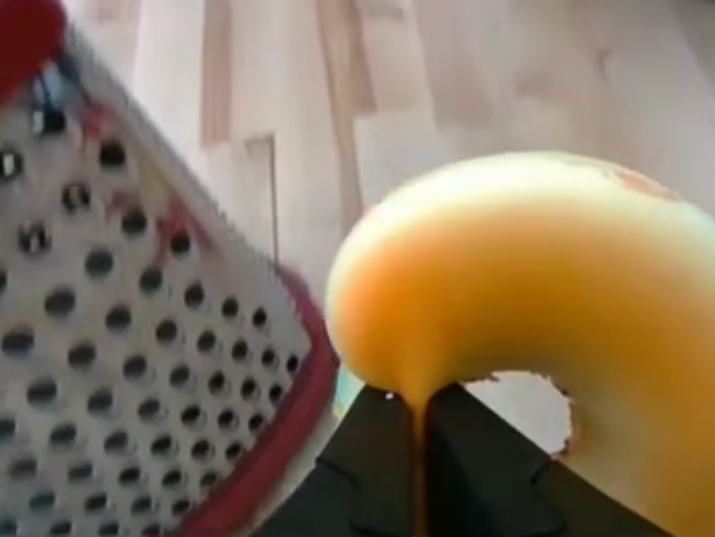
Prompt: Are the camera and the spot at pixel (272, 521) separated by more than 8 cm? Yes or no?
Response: no

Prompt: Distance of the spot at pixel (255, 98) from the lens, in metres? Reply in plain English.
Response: The spot at pixel (255, 98) lies at roughly 0.382 m from the camera.

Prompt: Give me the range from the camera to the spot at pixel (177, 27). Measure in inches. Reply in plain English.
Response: The spot at pixel (177, 27) sits 16.8 in from the camera.

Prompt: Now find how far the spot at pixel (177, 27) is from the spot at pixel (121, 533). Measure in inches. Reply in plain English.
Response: As the crow flies, the spot at pixel (121, 533) to the spot at pixel (177, 27) is 12.4 in.

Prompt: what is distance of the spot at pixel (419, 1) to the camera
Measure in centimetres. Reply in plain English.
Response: The camera is separated from the spot at pixel (419, 1) by 40.0 cm.

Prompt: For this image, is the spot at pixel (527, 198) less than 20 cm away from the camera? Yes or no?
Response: yes

